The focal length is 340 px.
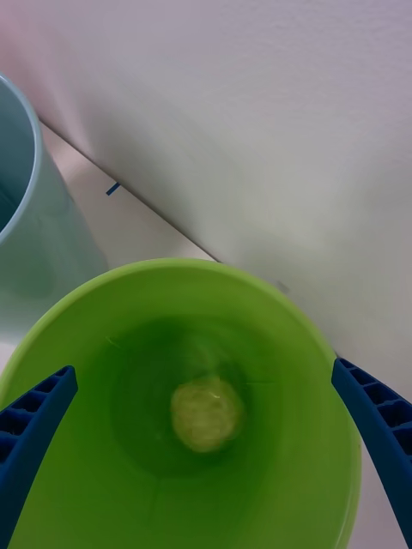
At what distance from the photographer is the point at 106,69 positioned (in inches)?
11.00

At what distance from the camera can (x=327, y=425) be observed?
17.8 centimetres

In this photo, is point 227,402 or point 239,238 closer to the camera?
point 227,402

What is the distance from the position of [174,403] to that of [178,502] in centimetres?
8.7

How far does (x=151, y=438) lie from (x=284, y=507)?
0.440ft

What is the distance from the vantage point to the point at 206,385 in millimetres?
316

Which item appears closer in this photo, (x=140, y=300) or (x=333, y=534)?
(x=333, y=534)

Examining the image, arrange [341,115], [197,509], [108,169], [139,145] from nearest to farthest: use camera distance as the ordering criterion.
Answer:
[341,115]
[197,509]
[139,145]
[108,169]

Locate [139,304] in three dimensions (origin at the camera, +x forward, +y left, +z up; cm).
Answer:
(21.6, 4.0, -1.7)

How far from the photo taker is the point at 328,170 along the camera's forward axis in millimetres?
208

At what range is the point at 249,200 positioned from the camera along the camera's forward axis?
28.6cm

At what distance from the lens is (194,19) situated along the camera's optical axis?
19.1 centimetres

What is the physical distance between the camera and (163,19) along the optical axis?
205 mm

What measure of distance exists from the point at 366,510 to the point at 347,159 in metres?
0.352

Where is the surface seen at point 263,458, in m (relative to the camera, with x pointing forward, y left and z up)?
(0.235, -0.043, -0.128)

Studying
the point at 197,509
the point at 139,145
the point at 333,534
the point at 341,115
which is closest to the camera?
the point at 333,534

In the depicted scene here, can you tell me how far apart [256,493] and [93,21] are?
1.145ft

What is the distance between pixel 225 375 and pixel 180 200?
18.8 cm

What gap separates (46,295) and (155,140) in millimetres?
168

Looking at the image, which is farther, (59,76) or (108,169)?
(108,169)

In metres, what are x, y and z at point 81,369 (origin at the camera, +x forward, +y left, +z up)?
(0.220, 0.079, -0.060)

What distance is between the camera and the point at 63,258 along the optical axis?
0.824ft

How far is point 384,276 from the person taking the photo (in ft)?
0.802
